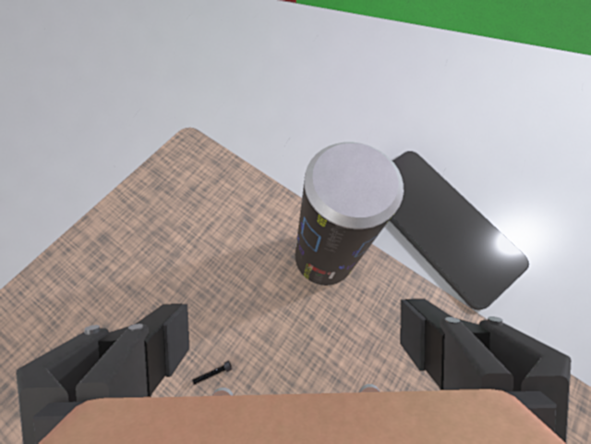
How far back from the lens is the can @ x=343, y=209?
A: 26.7 inches
B: 6.3 inches
C: 10.2 inches
D: 16.5 inches
B
How far away from the viewer does the phone @ x=454, y=235 sit?
A: 6.2 inches
B: 3.3 inches
C: 11.7 inches
C
does the bolt @ x=212, y=373 sit further than 5 inches away from the lens
A: Yes
B: No
A
How far does the camera sit from pixel x=14, y=30?
A: 1.8 inches
B: 7.6 inches
C: 3.7 inches
D: 15.5 inches
D
Please tell me the depth of pixel x=153, y=189 as seen from the camera.
A: 6.9 inches
B: 3.9 inches
C: 12.3 inches
C
Report the point-to-point distance between the can @ x=343, y=209 and the bolt @ x=212, y=373.
A: 3.1 inches
B: 6.7 inches
B
How do pixel x=579, y=42 and pixel x=35, y=254 compare, which is closer to the camera?
A: pixel x=35, y=254
B: pixel x=579, y=42
A
